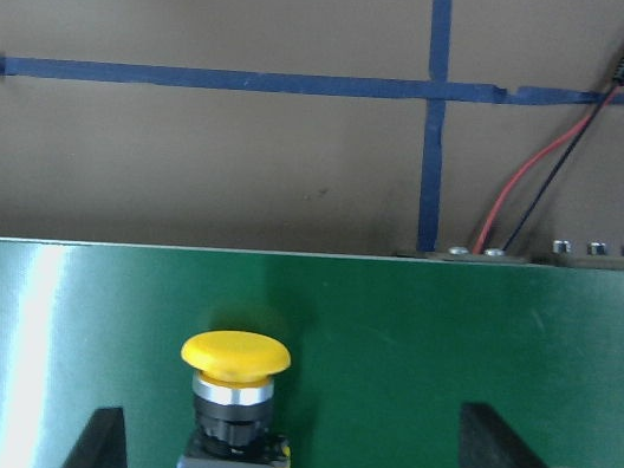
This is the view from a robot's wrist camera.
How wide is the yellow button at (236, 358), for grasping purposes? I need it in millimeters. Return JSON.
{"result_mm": 22}

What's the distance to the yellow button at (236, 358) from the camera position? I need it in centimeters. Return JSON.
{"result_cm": 20.3}

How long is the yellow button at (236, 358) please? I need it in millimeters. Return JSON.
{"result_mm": 40}

